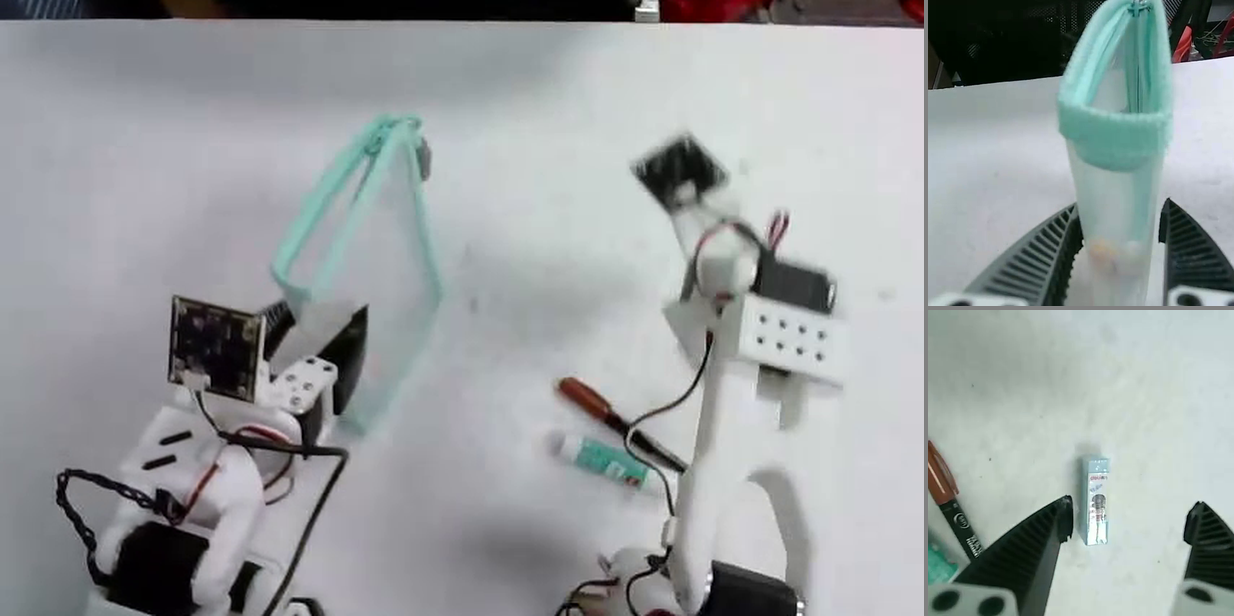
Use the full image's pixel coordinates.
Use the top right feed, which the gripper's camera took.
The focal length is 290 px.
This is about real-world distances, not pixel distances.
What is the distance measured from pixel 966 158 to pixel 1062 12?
343 mm

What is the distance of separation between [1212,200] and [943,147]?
1.141 feet

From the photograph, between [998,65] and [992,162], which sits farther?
[998,65]

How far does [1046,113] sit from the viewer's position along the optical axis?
1.453ft

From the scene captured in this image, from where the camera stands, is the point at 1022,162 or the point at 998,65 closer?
the point at 1022,162

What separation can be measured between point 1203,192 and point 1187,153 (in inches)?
2.50

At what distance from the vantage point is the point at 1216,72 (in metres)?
0.513

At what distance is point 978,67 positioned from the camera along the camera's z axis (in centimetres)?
66.1

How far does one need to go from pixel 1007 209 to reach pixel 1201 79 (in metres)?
0.389

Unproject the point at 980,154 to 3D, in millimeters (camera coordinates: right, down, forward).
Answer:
(-131, 2, 387)

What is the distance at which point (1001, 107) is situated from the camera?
0.458m

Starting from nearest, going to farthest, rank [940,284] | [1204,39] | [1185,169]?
1. [940,284]
2. [1185,169]
3. [1204,39]

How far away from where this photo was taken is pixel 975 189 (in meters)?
0.346

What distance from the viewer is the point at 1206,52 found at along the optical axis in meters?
2.000

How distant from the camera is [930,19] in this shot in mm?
584

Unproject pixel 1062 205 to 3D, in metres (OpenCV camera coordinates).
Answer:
(-0.021, 0.059, 0.322)

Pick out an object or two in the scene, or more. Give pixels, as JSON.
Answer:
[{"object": "pouch", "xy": [1115, 127]}]

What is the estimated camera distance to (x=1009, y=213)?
1.051 feet
